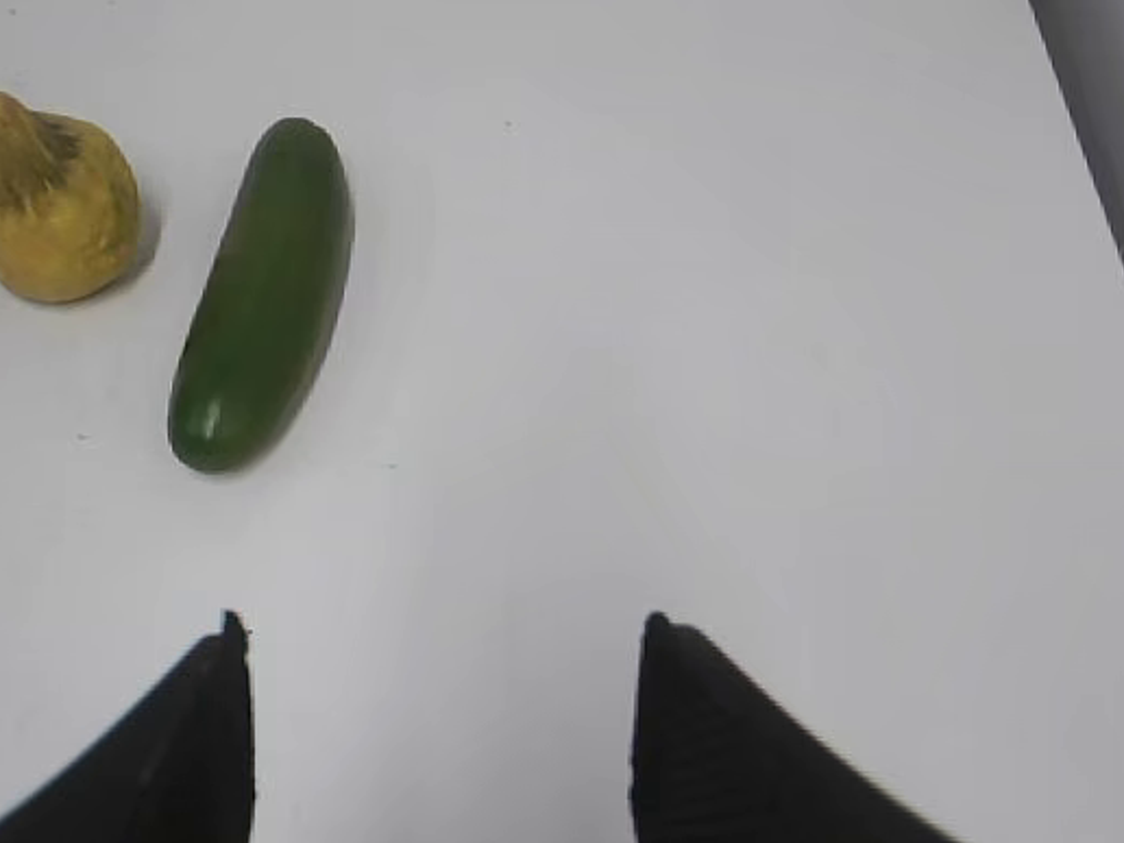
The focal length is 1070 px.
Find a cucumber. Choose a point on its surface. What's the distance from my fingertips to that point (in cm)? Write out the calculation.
Where the fingertips would meet: pixel (446, 704), depth: about 12.1 cm
Cucumber: pixel (269, 303), depth: about 39.7 cm
Ahead = object depth - fingertip depth = 39.7 - 12.1 = 27.6 cm
Right of the fingertips: about -6.8 cm
Down from the fingertips: about -9.1 cm
Straight-line distance = sqrt(ahead^2 + right^2 + down^2) = sqrt(27.6^2 + (-6.8)^2 + (-9.1)^2) = 29.8 cm
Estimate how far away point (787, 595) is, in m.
0.382
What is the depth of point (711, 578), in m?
0.384
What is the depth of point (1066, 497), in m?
0.412
